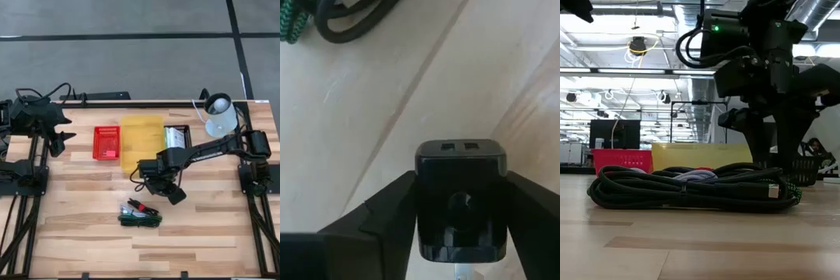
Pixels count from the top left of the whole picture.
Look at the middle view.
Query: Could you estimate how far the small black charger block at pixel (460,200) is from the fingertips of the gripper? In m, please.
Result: about 0.018 meters
